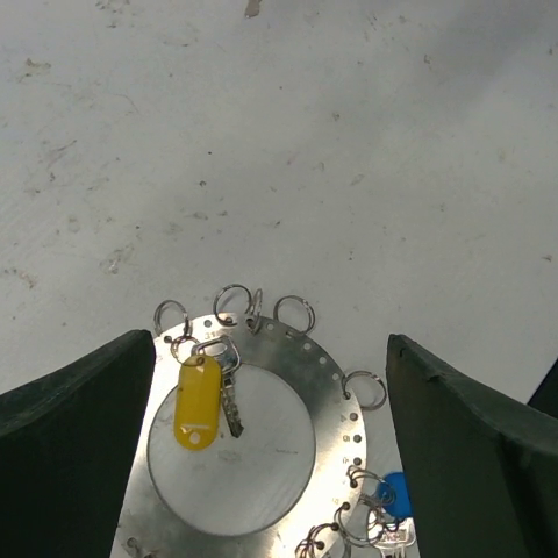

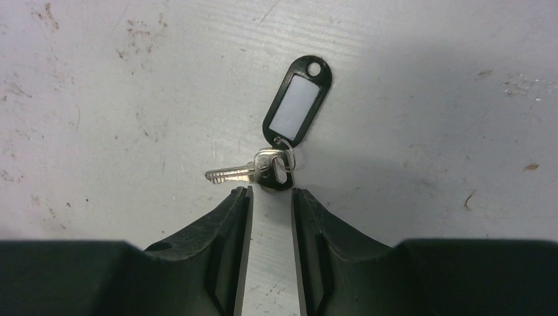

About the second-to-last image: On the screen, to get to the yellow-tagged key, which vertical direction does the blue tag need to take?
up

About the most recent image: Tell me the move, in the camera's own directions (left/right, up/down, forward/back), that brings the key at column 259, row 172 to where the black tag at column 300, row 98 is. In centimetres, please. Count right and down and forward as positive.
(2, -4, -2)

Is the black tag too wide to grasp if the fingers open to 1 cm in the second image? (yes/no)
yes

